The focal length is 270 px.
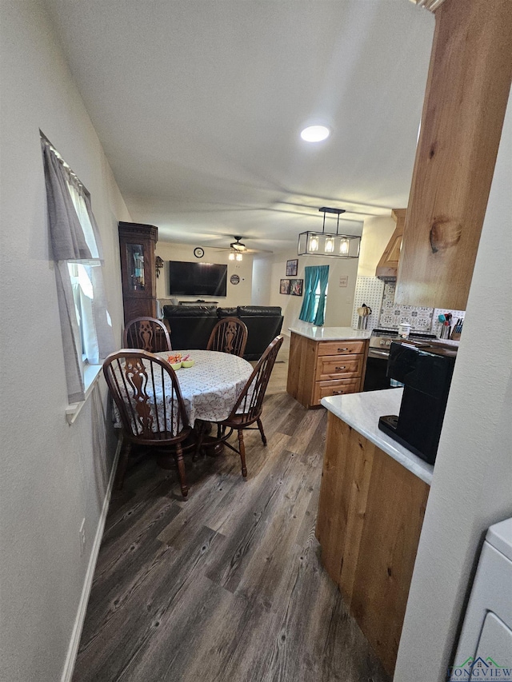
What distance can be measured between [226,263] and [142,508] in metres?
7.10

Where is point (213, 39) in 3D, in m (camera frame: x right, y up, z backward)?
(-0.16, 1.14, -1.01)

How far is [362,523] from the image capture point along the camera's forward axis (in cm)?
112

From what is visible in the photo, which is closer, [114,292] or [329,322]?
[114,292]

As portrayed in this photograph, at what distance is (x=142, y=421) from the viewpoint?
1677 millimetres

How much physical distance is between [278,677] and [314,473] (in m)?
1.17

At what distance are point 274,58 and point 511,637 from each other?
1.88 metres

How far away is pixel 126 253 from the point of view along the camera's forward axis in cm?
286

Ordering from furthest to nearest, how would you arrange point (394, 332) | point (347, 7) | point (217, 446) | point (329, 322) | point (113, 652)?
point (329, 322)
point (394, 332)
point (217, 446)
point (113, 652)
point (347, 7)

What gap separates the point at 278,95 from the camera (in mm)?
1284

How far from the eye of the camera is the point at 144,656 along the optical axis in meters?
1.03

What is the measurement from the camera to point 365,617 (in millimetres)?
1104

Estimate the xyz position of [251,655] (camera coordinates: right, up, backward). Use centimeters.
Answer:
(-2, -125, -105)

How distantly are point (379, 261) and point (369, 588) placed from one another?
313cm

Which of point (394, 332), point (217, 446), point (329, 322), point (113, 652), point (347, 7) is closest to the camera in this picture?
point (347, 7)

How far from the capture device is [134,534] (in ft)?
4.99

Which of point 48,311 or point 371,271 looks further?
point 371,271

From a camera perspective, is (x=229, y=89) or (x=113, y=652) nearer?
(x=113, y=652)

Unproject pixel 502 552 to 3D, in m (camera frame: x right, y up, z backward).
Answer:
(0.53, -0.46, -0.58)

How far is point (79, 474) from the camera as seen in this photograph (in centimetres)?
117

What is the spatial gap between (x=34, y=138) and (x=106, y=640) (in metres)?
1.86

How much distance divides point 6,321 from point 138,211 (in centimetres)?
388

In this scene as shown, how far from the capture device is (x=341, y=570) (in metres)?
1.26
